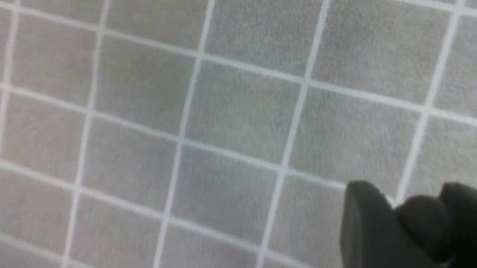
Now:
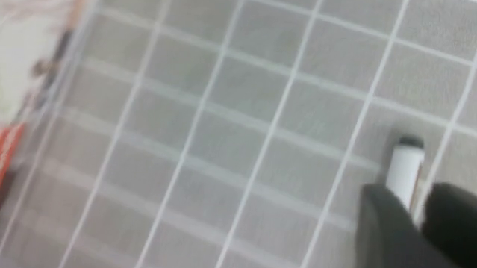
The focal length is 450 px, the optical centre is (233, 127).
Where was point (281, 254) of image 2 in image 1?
[237, 224]
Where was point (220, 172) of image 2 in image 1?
[142, 127]
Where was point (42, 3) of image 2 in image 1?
out of view
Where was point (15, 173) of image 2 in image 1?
out of view
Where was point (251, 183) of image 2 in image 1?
[184, 137]
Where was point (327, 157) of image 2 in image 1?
[280, 90]
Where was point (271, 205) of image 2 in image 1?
[214, 163]
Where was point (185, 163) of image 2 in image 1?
[95, 120]
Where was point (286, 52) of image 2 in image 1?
out of view
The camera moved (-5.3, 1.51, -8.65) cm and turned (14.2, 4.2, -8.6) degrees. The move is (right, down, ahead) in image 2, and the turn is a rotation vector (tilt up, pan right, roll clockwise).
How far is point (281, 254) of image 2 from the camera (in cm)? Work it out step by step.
Match in image 1: (237, 224)
Lens distortion: small
With the camera's turn undone = (237, 224) rotated by (-14.2, -4.2, 8.6) degrees = (178, 347)
Shift in x = 178 − 281 = -103 px
Pixels from centre = 178 − 233 = -55 px
Depth = (focal length × move right − pixels from centre × move ahead) / shift = (450 × (-5.3) − (-55) × (-8.65)) / (-103) = (-2385 − 475.75) / (-103) = -2860.75 / (-103) = 27.8 cm
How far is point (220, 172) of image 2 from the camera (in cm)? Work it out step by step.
Match in image 1: (142, 127)
Lens distortion: small
With the camera's turn undone = (142, 127) rotated by (-14.2, -4.2, 8.6) degrees = (96, 224)
Shift in x = 96 − 220 = -124 px
Pixels from centre = 96 − 233 = -137 px
Depth = (focal length × move right − pixels from centre × move ahead) / shift = (450 × (-5.3) − (-137) × (-8.65)) / (-124) = (-2385 − 1185.05) / (-124) = -3570.05 / (-124) = 28.8 cm
